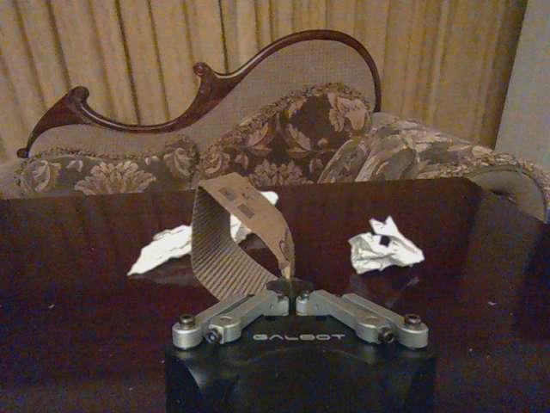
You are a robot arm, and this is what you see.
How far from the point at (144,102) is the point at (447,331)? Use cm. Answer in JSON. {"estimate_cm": 215.0}
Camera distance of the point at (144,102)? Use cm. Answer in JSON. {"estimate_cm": 203.8}
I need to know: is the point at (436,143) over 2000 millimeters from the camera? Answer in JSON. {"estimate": false}
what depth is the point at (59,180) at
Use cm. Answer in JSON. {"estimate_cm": 133.0}
